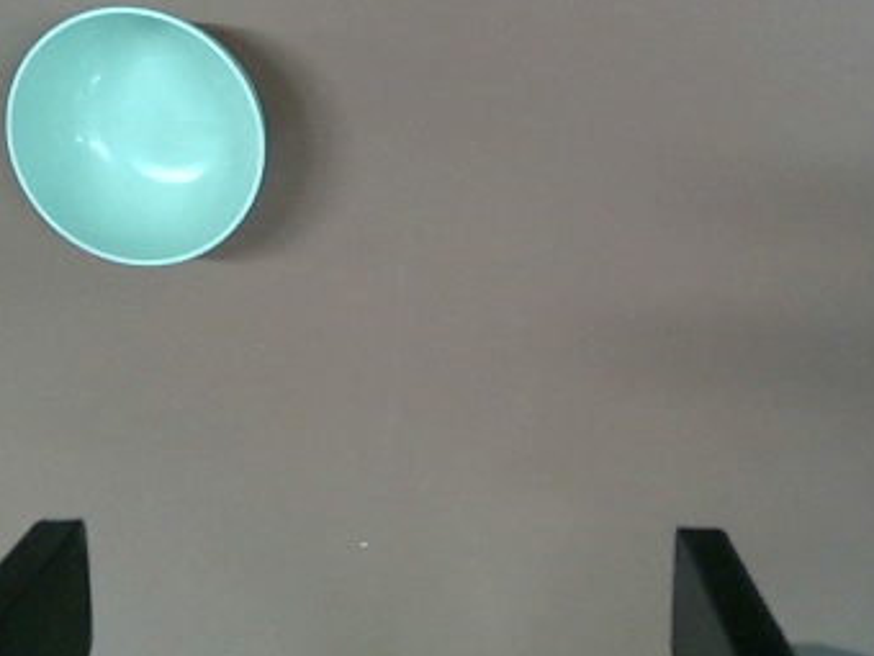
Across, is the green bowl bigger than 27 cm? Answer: No
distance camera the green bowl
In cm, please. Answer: Somewhere near 55.5 cm.
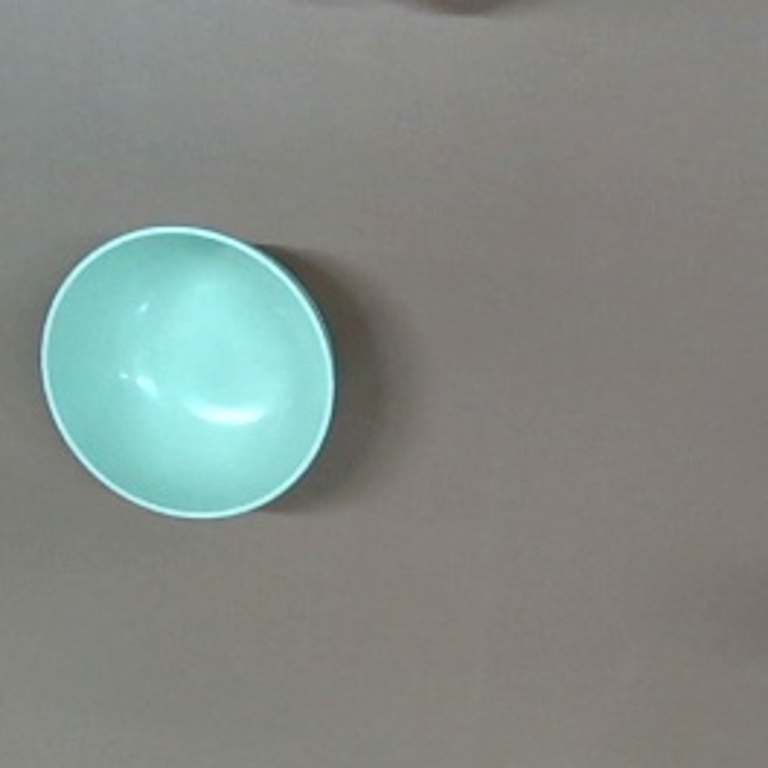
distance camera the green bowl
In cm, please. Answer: Somewhere near 55.6 cm.
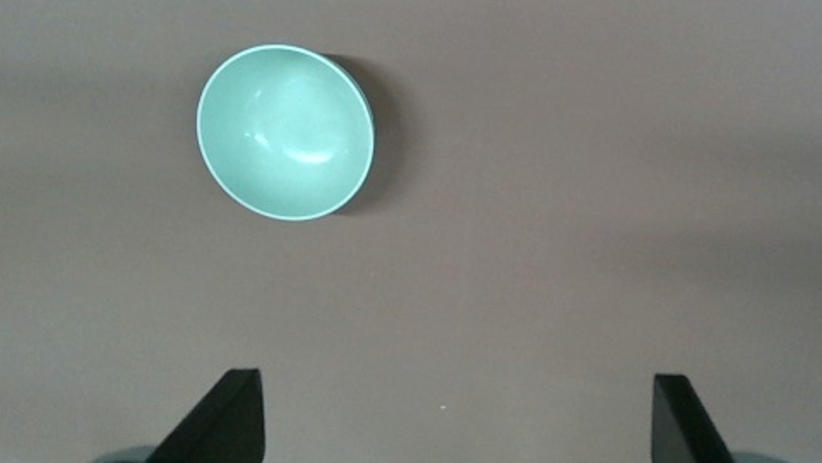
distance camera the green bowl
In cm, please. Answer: Somewhere near 54.2 cm.
